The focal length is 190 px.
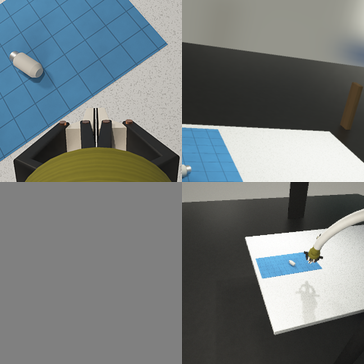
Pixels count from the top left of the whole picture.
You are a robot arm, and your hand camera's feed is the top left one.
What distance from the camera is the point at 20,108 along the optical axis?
28.8cm

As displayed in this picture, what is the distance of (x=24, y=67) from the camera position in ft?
0.90

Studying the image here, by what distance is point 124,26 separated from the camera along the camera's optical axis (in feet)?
0.94

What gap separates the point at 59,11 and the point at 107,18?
0.263 feet

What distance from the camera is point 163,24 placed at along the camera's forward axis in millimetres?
278

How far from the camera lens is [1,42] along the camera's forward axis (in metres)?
0.32

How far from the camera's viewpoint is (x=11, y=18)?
0.32m

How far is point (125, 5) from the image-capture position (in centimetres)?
29.3

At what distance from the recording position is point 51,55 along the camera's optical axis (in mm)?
297

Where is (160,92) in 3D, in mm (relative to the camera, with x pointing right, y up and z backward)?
(97, -2, -259)

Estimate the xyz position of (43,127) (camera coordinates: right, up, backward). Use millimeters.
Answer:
(-69, -53, -276)

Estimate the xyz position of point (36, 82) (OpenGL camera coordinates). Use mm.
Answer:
(-84, 13, -292)

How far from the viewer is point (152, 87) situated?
10.32 inches
